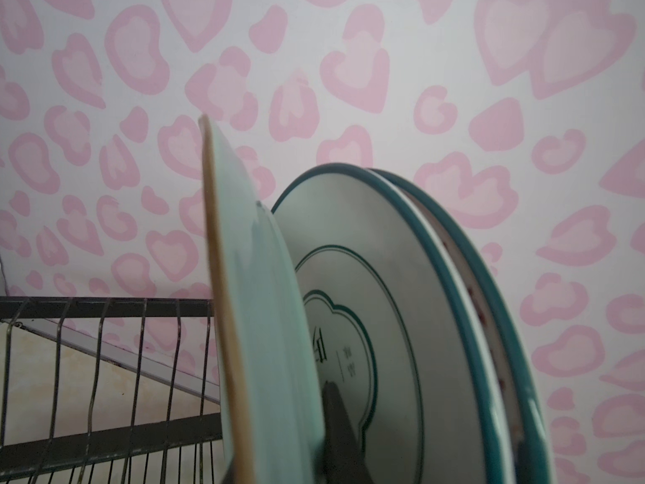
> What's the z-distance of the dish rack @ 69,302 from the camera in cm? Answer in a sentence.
That's 18.0 cm.
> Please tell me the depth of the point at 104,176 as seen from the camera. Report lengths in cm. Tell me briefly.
Roughly 32.1 cm.
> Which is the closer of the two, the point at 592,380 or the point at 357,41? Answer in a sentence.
The point at 357,41 is closest.
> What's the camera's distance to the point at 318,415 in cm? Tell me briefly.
About 7.7 cm from the camera.
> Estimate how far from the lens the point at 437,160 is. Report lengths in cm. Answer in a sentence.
The depth is 29.3 cm.
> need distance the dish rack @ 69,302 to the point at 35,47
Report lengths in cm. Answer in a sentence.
The distance is about 28.1 cm.
